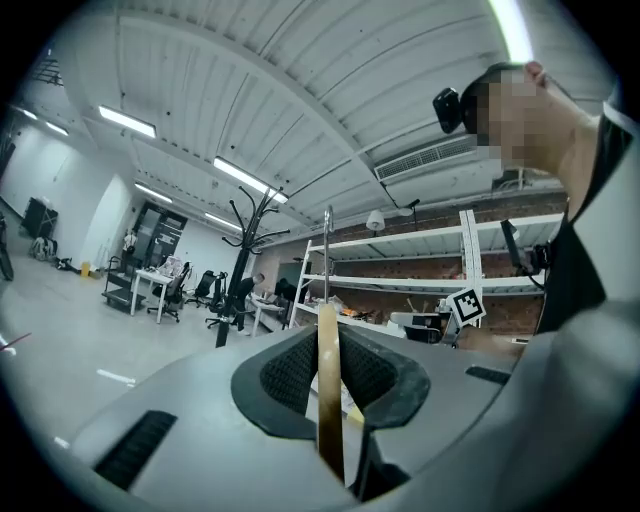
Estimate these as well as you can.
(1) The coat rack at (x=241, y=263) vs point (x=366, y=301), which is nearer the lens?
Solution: coat rack at (x=241, y=263)
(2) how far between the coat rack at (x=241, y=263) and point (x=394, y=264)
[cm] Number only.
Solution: 182
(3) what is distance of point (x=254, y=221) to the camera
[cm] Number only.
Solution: 77
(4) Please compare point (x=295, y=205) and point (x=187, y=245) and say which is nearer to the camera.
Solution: point (x=295, y=205)
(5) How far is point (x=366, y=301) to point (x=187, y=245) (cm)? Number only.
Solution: 582
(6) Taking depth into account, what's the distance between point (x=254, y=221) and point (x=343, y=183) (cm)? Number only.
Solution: 185
